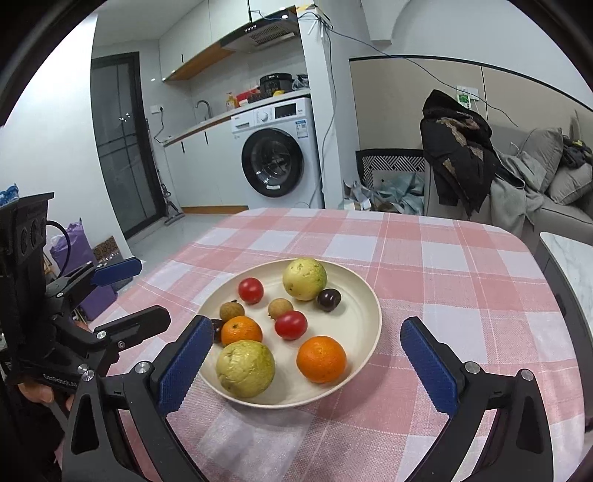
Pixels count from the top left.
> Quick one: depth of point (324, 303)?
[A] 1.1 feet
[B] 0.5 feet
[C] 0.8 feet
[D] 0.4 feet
C
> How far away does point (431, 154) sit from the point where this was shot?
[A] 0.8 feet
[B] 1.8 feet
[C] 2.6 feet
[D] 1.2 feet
C
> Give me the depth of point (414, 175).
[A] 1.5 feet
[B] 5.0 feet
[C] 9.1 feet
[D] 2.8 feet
B
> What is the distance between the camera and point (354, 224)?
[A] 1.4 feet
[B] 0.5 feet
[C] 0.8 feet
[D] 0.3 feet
A
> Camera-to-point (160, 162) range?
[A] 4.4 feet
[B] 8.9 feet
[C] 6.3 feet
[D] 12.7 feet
C
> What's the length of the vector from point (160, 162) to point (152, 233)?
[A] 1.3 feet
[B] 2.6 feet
B
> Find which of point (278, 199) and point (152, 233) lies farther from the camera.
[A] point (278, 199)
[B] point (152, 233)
B
